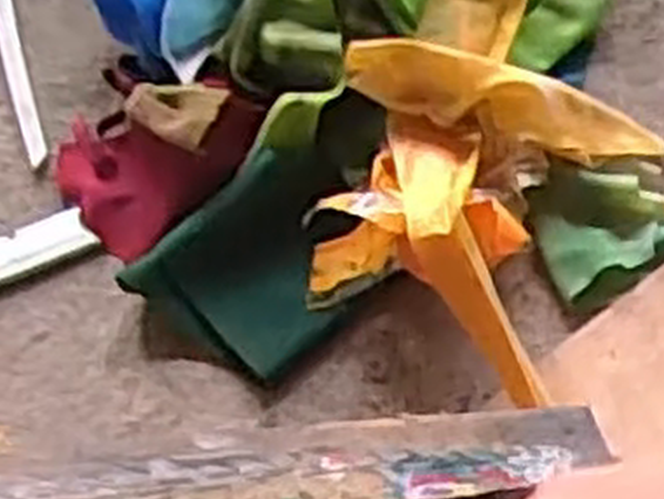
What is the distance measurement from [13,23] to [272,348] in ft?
0.74

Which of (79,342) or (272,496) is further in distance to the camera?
(79,342)

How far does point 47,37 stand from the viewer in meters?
0.66

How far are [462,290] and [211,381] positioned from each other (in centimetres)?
11.4

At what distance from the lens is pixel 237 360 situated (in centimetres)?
53.9

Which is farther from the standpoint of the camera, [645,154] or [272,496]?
[645,154]

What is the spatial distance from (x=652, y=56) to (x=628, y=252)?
0.11 meters

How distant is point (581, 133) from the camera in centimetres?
53.8

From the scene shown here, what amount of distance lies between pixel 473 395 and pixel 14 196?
233mm

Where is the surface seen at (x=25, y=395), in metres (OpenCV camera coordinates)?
(-0.121, 0.061, 0.550)

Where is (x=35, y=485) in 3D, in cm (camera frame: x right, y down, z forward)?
(-7.8, 6.5, 36.3)

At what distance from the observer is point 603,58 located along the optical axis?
582 mm

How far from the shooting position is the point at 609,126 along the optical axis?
21.40 inches

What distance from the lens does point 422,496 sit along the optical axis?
0.40 m

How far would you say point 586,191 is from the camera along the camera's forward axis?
0.53m

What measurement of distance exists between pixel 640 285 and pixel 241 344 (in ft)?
0.55

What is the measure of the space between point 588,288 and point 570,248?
0.02 meters

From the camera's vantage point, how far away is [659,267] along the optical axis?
0.51 metres

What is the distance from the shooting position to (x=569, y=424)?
44.1cm

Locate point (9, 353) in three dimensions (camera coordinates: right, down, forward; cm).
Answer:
(-12.9, 4.5, 56.2)
